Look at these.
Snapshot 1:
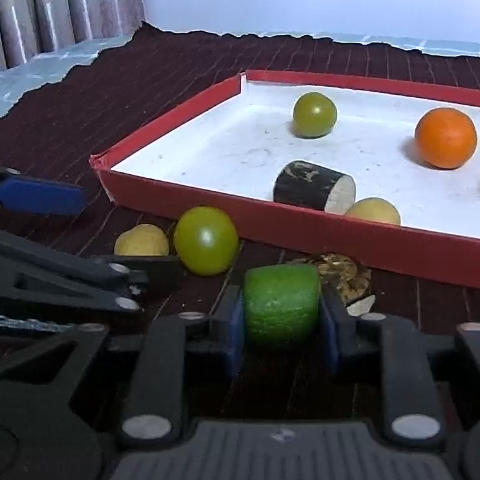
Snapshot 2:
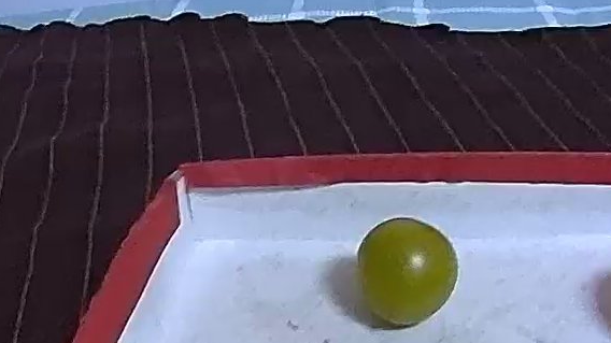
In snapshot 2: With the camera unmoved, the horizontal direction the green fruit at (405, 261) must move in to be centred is left.
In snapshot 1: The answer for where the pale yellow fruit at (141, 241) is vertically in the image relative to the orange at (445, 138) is down.
